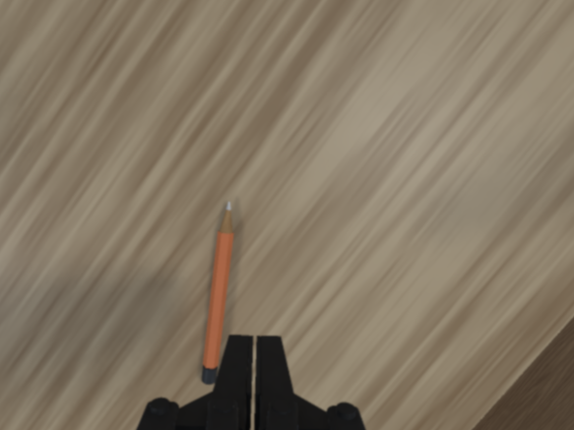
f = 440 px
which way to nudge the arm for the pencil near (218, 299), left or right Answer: left
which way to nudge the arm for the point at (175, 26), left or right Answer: left
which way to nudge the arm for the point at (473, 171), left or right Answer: right
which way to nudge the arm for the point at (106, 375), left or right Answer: left
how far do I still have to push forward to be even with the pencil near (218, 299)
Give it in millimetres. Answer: 84
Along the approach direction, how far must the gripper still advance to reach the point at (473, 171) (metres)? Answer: 0.096
